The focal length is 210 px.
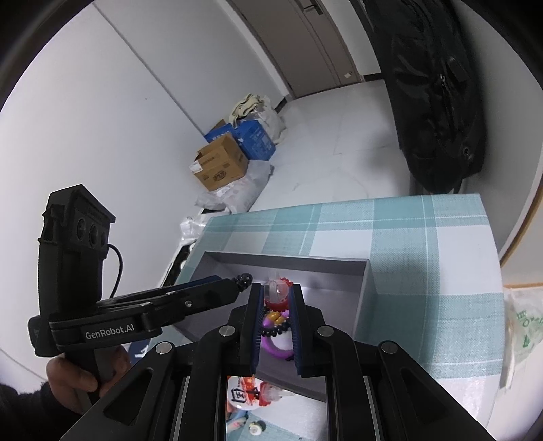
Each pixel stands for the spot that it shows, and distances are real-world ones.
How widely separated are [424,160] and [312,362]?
0.39 meters

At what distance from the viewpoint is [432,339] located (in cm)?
11.9

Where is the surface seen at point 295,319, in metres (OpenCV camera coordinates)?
(0.009, 0.038, 0.088)

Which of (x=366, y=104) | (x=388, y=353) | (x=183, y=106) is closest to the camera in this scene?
(x=388, y=353)

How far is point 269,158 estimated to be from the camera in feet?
4.46

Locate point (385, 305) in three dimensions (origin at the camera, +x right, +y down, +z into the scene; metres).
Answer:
(0.097, 0.062, 0.162)

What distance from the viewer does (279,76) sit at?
73.89 inches

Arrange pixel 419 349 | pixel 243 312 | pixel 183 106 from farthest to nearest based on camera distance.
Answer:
pixel 183 106
pixel 419 349
pixel 243 312

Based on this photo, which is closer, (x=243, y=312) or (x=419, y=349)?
(x=243, y=312)

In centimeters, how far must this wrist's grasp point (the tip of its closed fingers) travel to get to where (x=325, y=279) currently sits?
6.6

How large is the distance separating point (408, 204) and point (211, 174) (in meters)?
1.07

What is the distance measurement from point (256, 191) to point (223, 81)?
107.9cm

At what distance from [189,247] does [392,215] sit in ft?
3.56

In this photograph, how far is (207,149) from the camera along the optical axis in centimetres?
110.3

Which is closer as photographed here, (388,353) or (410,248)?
(388,353)

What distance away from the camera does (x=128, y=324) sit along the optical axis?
0.08 m

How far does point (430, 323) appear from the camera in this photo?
12.7 centimetres

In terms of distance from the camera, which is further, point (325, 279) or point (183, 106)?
point (183, 106)

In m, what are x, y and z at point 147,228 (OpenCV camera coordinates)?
(-0.678, -0.037, 0.947)

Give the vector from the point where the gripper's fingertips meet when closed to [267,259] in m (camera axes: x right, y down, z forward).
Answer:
(-0.009, -0.015, 0.058)

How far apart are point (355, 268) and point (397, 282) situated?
0.202 ft

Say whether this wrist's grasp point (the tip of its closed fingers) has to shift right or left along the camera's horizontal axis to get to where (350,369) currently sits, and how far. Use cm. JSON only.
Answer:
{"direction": "right", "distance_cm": 2.3}

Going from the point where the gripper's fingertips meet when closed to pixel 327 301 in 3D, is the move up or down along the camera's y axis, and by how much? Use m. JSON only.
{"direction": "down", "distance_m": 0.027}

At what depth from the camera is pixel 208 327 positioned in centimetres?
21.8

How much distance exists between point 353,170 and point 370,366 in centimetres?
99.2

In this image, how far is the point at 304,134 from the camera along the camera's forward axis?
4.536 ft

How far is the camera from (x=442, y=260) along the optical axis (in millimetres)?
151
